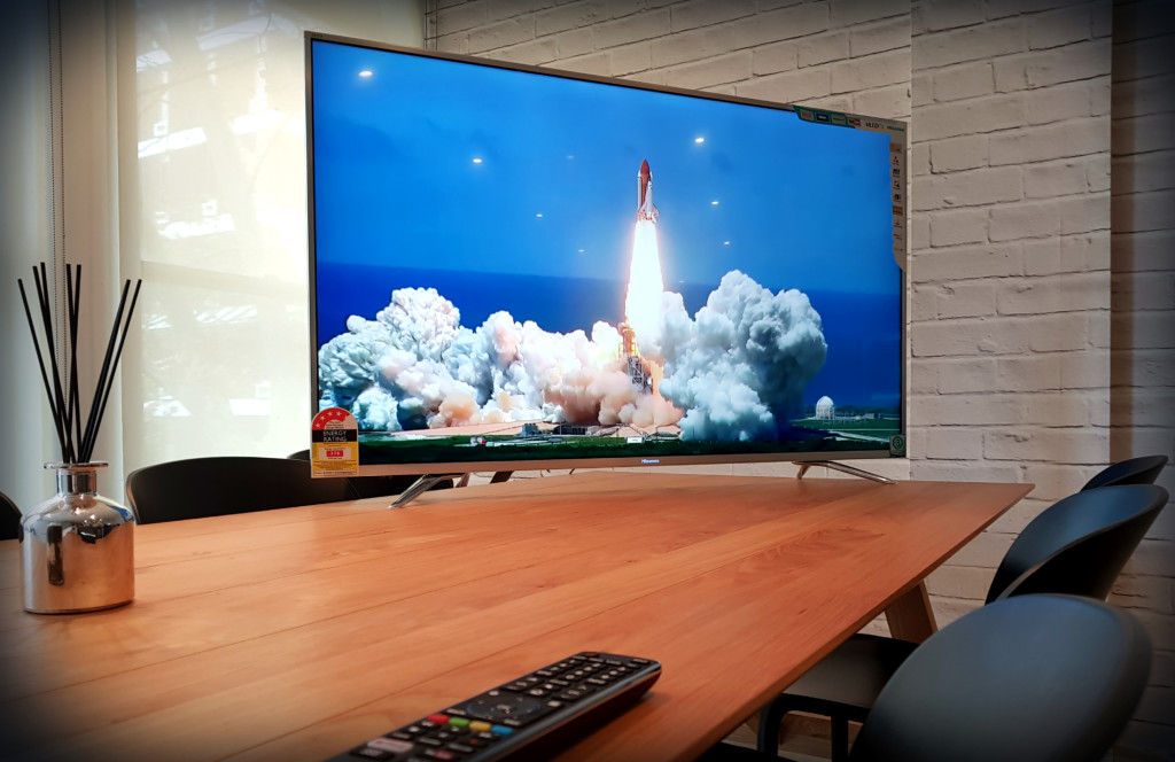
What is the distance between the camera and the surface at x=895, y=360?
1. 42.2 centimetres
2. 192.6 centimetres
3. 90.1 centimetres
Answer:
2. 192.6 centimetres
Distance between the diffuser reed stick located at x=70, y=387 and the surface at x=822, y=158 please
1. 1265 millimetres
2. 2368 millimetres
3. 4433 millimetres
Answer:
1. 1265 millimetres
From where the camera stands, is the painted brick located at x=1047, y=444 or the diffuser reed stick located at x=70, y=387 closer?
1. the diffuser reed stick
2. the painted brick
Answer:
1. the diffuser reed stick
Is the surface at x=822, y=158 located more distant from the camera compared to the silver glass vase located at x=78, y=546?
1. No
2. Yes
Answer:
2. Yes
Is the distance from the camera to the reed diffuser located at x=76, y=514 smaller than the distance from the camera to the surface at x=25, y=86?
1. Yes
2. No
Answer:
1. Yes
